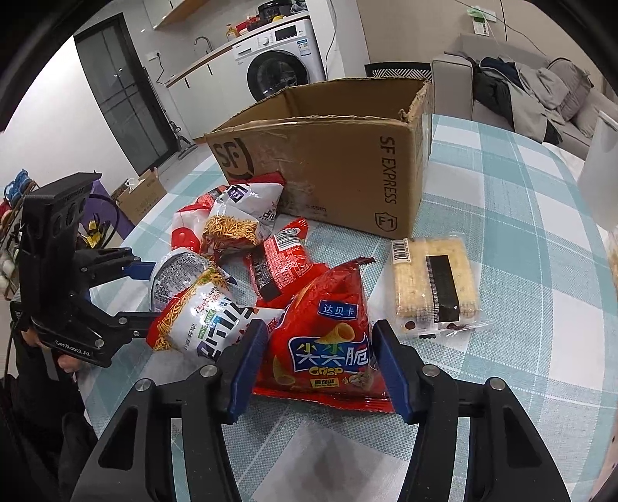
farther from camera: the red brick-pattern pack at 278,263 than the washing machine at 281,66?
A. No
B. Yes
Answer: A. No
farther from camera: the red Crisp bag at 328,344 than point 392,203?
A. No
B. Yes
Answer: A. No
farther from camera: point 318,412 than point 237,263?
A. No
B. Yes
Answer: A. No
